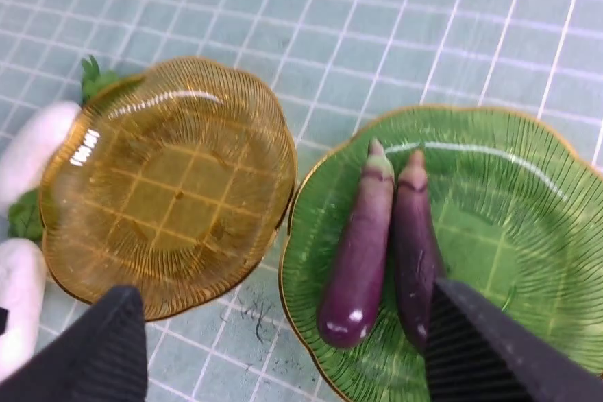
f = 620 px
> Swinging the camera left or right would put the amber plate seen at [169, 176] closer to the centre of view. Which is it?
(1) left
(2) right
(1) left
> Would shoving the amber plate seen at [169, 176] leftward bring it closer to the middle of the picture?
(1) yes
(2) no
(2) no
